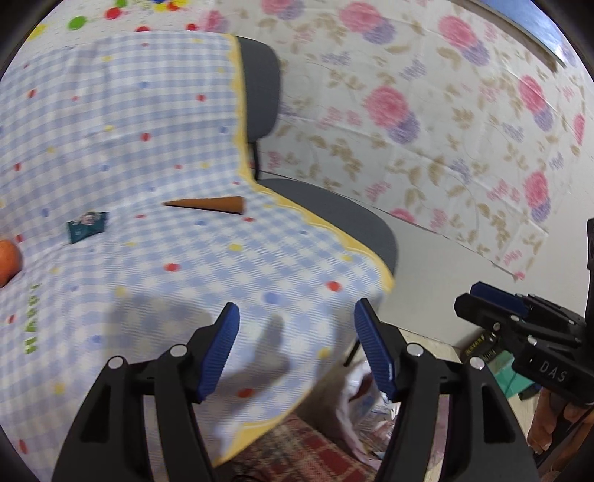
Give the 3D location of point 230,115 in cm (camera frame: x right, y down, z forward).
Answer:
(-13.2, -27.3, 39.2)

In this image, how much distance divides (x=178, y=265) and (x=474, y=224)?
0.688 m

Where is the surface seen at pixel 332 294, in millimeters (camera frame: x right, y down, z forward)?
(38, 46, 238)

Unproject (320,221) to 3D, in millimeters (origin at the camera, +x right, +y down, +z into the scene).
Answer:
(39, -46, 356)

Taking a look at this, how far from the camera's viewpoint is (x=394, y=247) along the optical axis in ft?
1.149

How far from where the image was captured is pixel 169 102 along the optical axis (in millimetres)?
294

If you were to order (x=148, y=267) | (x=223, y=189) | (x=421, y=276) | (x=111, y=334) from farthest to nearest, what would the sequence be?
(x=421, y=276)
(x=223, y=189)
(x=148, y=267)
(x=111, y=334)

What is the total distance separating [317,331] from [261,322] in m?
0.053

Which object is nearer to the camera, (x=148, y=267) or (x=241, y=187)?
(x=148, y=267)

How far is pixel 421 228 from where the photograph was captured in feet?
1.881

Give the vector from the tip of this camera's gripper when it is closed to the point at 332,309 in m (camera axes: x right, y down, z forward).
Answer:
(0.037, 0.024, 0.094)

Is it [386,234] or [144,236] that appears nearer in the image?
[144,236]

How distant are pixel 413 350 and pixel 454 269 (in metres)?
0.680

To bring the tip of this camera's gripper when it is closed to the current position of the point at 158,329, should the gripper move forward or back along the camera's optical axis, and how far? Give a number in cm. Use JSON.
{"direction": "forward", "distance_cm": 2.3}

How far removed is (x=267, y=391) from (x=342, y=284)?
141 mm

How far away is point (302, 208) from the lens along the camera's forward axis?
1.264ft

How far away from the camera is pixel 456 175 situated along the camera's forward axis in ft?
1.510

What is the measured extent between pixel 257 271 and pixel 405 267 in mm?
561

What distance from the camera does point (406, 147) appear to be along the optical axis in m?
0.484

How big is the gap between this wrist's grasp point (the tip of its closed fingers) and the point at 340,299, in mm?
117

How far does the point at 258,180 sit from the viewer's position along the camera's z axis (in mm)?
480

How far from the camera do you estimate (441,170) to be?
0.473 m

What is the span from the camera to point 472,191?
45.7cm

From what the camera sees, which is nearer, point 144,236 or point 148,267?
point 148,267

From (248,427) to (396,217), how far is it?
0.594 m

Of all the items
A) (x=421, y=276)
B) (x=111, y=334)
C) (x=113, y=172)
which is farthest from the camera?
(x=421, y=276)

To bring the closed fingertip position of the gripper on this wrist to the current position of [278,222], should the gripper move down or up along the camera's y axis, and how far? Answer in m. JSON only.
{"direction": "up", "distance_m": 0.076}
